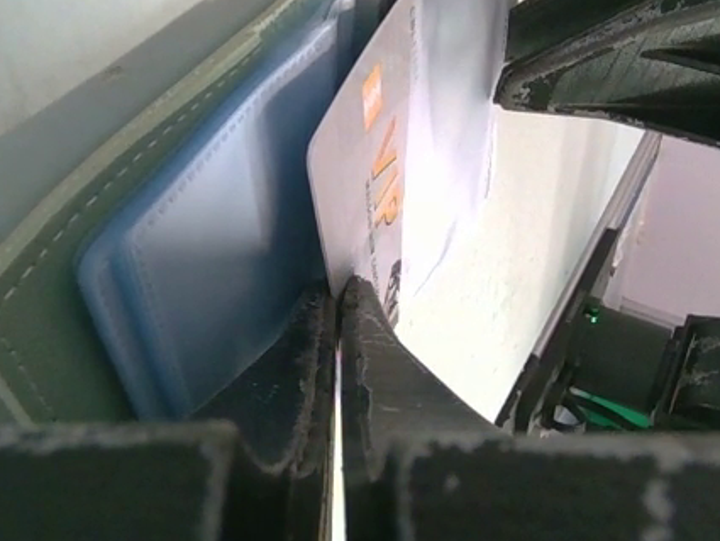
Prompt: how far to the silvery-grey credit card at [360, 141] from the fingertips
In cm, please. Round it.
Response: 3 centimeters

